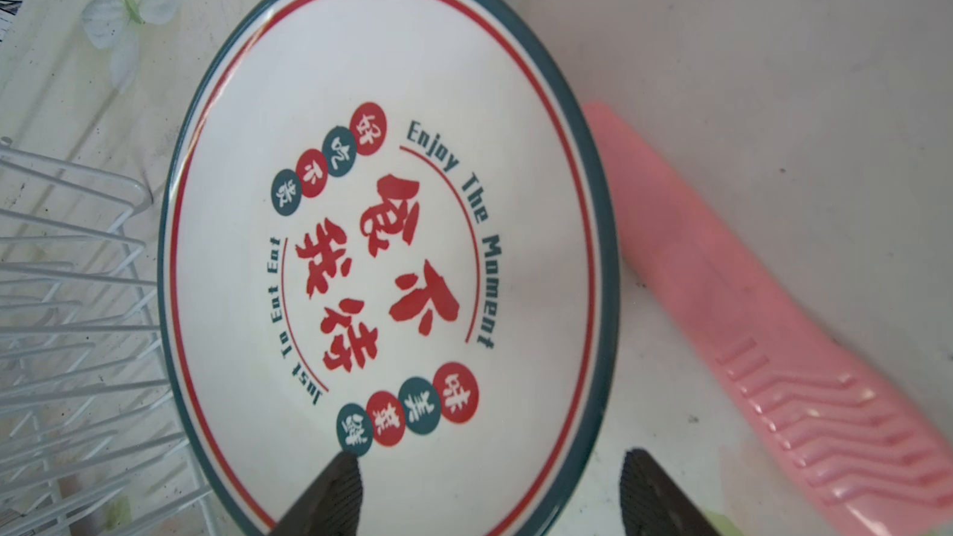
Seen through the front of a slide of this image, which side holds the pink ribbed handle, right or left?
right
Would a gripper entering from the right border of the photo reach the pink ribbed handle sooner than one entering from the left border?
yes
